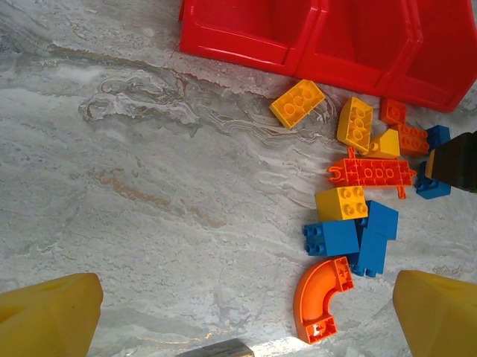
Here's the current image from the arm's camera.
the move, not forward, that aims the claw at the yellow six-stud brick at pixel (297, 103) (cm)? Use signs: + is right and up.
[5.6, 0.9]
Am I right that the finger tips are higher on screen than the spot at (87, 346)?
yes
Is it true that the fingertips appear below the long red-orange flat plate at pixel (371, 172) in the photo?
yes
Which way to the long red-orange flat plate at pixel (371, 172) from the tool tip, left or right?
right
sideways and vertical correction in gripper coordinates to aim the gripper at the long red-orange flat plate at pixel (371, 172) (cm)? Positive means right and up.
[13.9, -6.1]
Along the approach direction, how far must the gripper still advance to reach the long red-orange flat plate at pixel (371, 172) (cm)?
22.6
